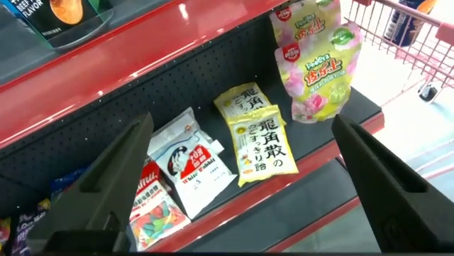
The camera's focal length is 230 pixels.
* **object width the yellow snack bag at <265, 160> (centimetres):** 12
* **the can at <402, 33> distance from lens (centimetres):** 47
